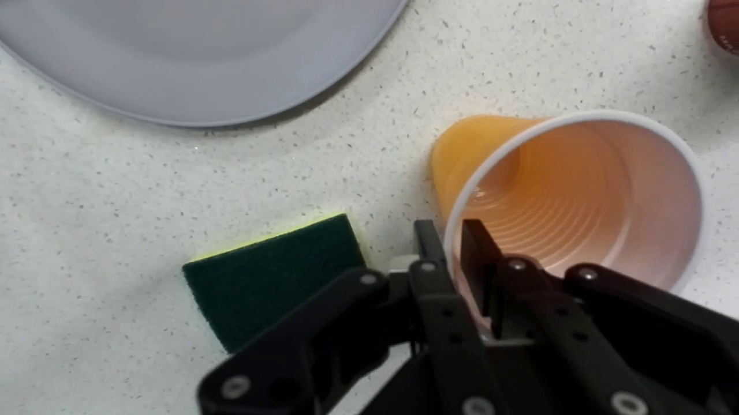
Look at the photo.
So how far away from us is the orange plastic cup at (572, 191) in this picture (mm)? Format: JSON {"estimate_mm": 208}
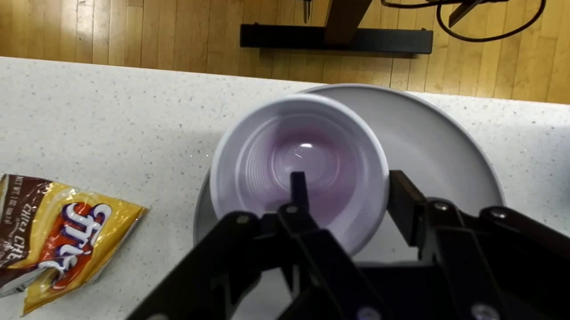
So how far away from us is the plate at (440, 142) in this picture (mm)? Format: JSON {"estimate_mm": 280}
